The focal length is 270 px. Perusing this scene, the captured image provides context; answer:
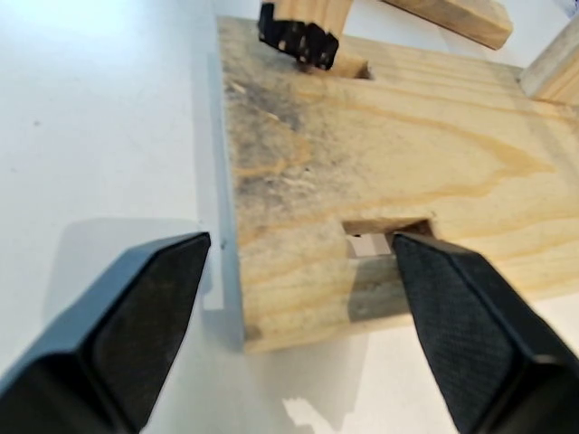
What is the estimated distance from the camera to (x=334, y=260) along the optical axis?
0.302 ft

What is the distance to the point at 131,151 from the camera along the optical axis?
0.388ft

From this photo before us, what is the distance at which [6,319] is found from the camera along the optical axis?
0.276 ft

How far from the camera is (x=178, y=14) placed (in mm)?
162

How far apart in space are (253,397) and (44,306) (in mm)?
74

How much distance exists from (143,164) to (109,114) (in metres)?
0.031

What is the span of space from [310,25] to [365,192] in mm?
78

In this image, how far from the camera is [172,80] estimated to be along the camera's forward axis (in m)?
0.140

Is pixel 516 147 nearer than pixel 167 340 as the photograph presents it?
No

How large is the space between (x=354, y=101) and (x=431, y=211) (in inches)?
2.41

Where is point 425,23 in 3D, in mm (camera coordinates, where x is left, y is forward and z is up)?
(-112, 232, 176)

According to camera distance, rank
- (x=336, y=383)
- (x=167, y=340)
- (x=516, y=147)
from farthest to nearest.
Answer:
(x=516, y=147) > (x=336, y=383) > (x=167, y=340)

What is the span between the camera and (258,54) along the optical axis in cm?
12.8

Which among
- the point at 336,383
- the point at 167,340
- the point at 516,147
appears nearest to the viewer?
the point at 167,340

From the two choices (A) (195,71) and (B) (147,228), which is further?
(A) (195,71)

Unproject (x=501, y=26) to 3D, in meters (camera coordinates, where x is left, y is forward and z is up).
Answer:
(-0.174, 0.226, 0.171)

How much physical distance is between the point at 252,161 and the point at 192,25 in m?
0.119

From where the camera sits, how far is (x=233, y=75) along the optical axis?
0.118 meters

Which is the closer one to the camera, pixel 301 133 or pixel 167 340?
pixel 167 340

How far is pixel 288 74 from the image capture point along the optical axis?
0.126 metres

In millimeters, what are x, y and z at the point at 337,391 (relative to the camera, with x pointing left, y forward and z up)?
(-16, 98, -58)

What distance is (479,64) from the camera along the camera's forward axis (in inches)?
6.89

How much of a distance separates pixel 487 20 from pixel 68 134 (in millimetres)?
308
